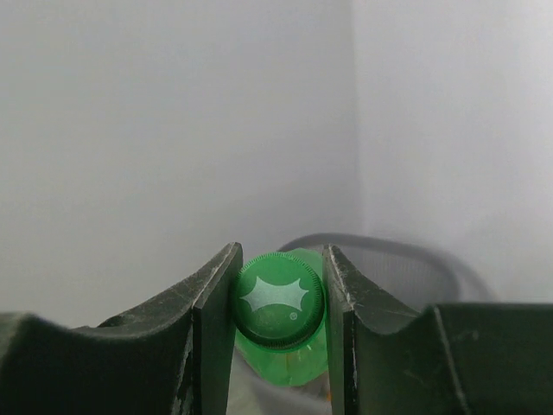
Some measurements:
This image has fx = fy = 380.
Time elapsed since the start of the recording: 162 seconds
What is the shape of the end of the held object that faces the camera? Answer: Round, like a disc
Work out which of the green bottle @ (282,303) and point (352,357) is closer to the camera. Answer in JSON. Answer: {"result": "point (352,357)"}
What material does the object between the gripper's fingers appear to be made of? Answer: It appears to be made of plastic.
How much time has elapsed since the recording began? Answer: The elapsed time since the recording began is 162 seconds.
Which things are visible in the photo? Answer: The photo shows a dark two-fingered gripper, a green bottle-like object with a green cap, a grey rimmed container and a plain pale grey background.
